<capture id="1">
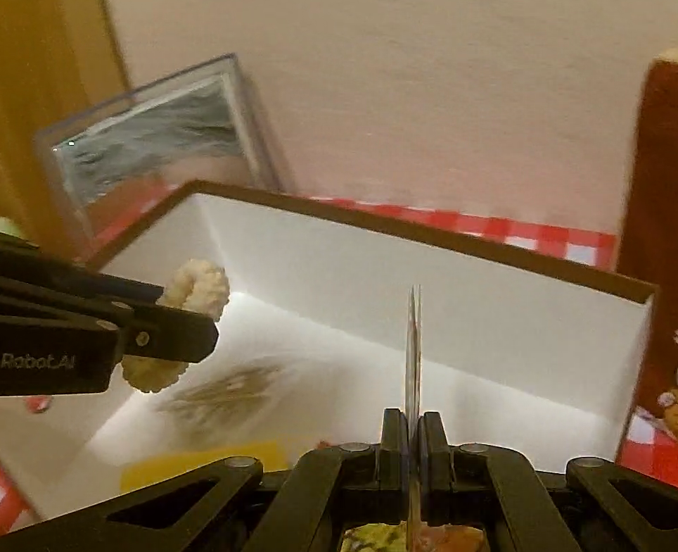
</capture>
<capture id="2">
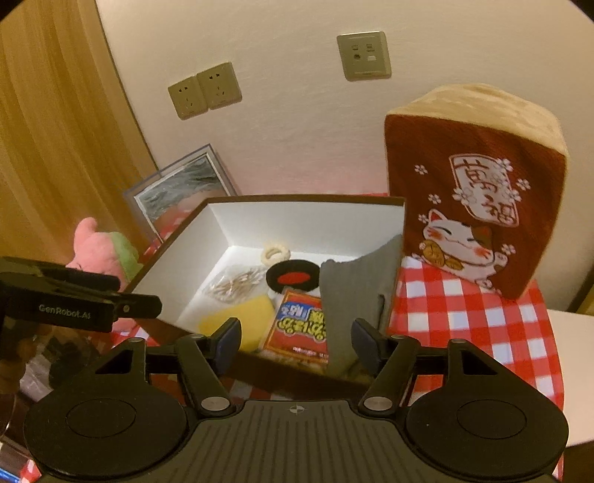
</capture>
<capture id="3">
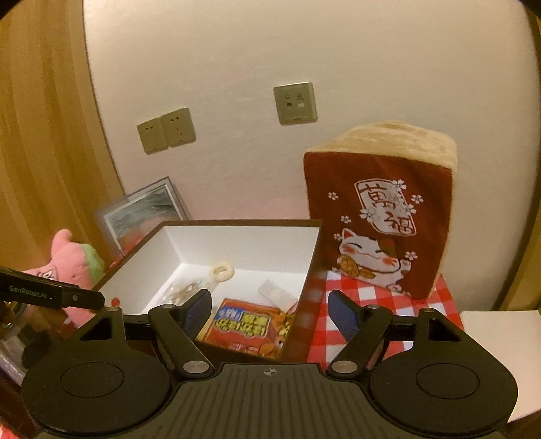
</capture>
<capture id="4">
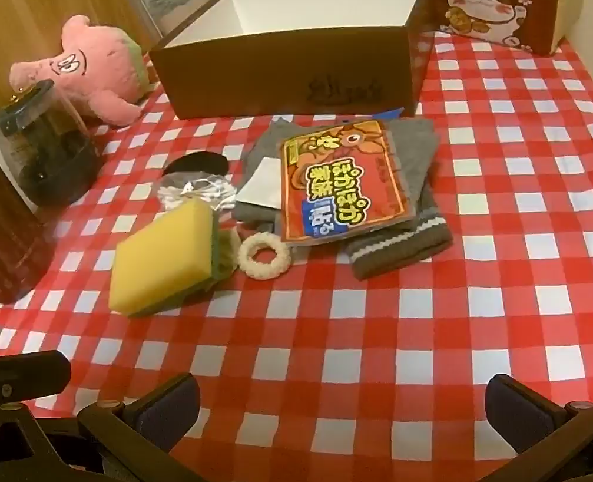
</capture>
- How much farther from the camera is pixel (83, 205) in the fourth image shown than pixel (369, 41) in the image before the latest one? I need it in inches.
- 6.3 inches.
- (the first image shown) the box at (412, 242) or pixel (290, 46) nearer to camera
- The box at (412, 242).
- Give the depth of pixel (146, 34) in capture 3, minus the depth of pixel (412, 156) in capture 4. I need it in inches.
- 2.5 inches.
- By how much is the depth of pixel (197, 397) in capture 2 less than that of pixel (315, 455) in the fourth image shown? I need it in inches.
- 8.2 inches.
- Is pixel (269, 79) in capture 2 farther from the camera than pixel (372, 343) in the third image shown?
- Yep.
